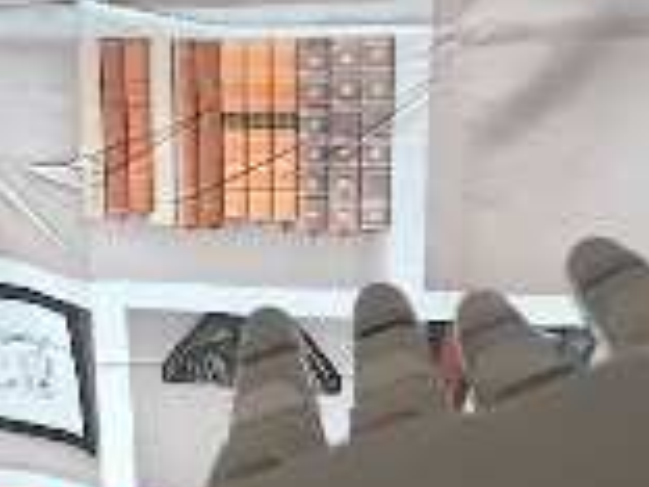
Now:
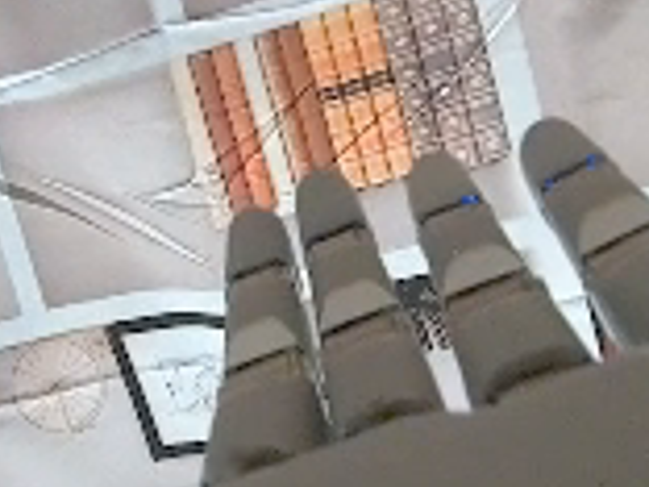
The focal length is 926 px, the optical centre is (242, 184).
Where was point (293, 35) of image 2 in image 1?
[211, 52]
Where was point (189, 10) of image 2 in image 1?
out of view
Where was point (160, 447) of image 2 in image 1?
out of view
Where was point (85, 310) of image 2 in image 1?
out of view
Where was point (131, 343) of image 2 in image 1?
out of view
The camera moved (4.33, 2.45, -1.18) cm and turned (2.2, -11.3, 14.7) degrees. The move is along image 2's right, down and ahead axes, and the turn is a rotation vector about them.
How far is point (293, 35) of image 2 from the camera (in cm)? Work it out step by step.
Same point in image 1: (211, 52)
Lens distortion: small, but non-square pixels can throw off triangulation
Estimated depth: about 55.0 cm
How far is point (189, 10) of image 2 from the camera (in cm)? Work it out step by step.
Same point in image 1: out of view, so can't triangulate
Estimated depth: about 56.5 cm
